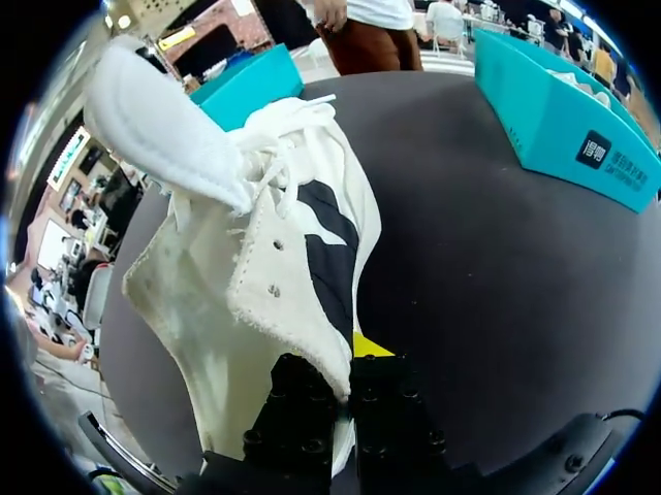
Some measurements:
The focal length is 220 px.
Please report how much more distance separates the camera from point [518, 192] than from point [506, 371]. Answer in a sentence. Along the viewing axis, point [518, 192] lies beyond point [506, 371] by 0.058 m.
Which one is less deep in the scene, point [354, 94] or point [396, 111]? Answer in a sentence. Of point [396, 111] and point [354, 94], the one nearer the lens is point [396, 111].
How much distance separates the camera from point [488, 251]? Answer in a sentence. The camera's distance to point [488, 251] comes out to 0.172 m.
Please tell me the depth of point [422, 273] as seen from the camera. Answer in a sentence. The picture puts point [422, 273] at a depth of 0.182 m.
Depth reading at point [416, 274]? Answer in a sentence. The picture puts point [416, 274] at a depth of 0.184 m.
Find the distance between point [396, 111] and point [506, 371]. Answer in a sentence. A string stretched from point [396, 111] to point [506, 371] would measure 0.368 m.
